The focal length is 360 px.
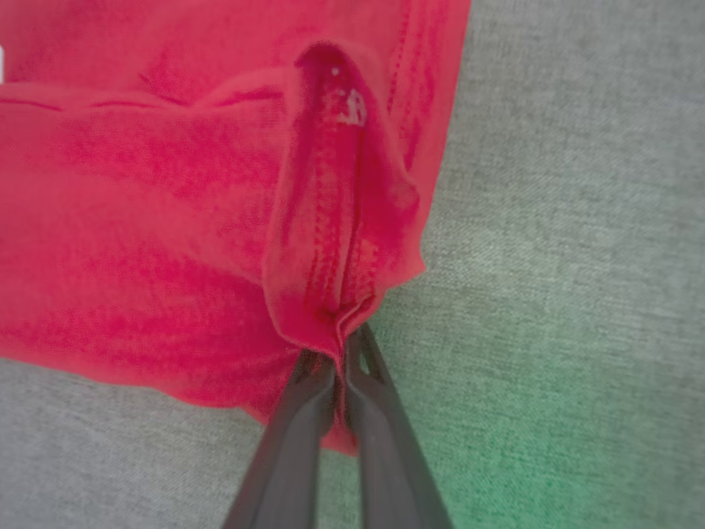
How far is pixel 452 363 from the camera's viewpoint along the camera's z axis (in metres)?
0.09

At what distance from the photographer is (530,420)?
9.1 centimetres

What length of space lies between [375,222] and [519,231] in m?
0.04

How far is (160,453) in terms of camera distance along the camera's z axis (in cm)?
10.2

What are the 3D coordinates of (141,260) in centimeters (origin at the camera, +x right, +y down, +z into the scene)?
(-5.9, -0.1, 9.8)

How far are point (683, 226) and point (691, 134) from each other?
0.02m

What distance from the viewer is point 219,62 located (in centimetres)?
10.0

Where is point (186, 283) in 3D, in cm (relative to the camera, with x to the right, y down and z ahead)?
(-4.5, 0.5, 9.7)

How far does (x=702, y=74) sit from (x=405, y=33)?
0.08 meters

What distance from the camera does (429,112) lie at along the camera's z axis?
9.4 cm

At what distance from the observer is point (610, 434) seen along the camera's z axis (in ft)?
0.29

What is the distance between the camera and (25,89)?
10.4 centimetres

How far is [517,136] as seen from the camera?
95mm

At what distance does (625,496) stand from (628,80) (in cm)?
10.4

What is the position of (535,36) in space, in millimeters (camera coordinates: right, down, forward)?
(49, -61, 97)

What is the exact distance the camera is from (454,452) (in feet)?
0.30

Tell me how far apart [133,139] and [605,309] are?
5.22 inches

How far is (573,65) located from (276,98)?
78 mm
